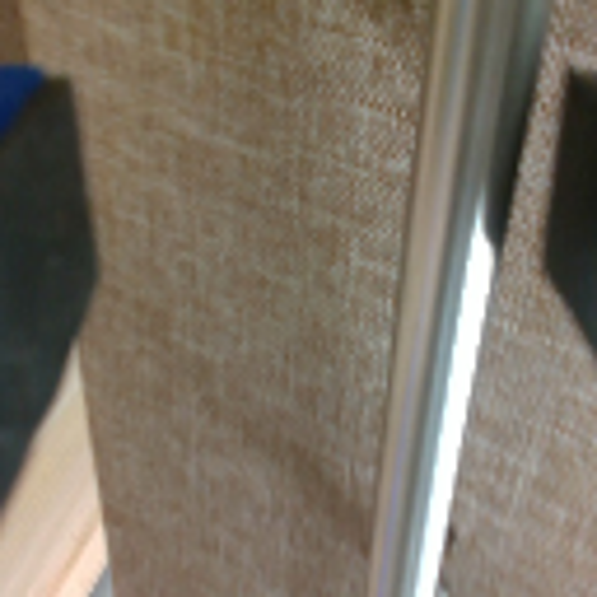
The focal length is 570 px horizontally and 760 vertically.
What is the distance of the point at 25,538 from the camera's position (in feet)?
1.64

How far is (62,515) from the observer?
54.8 cm

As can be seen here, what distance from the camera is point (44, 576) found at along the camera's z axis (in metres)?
0.53
